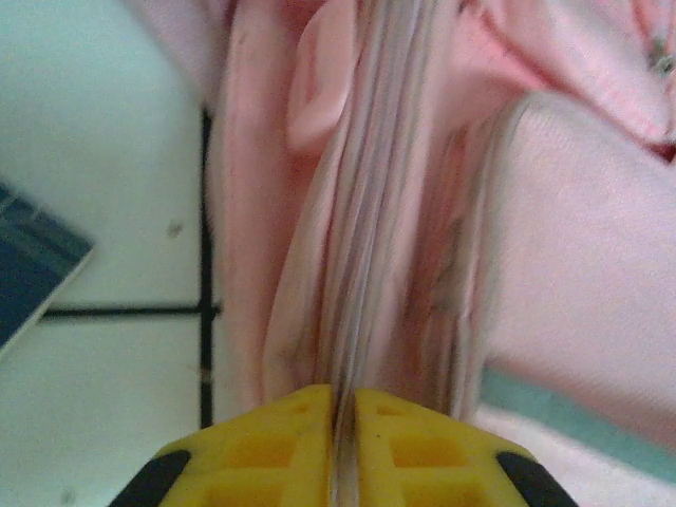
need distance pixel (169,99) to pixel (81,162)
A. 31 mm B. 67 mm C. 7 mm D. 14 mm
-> A
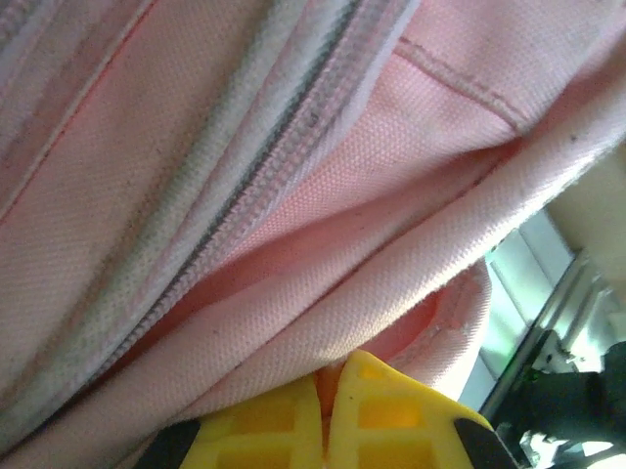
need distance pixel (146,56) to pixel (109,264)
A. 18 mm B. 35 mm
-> B
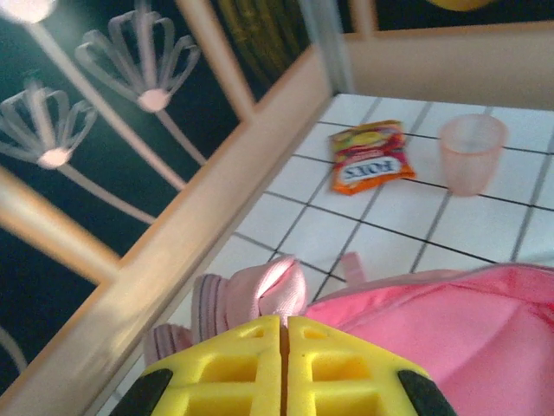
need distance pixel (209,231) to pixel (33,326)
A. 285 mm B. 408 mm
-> A
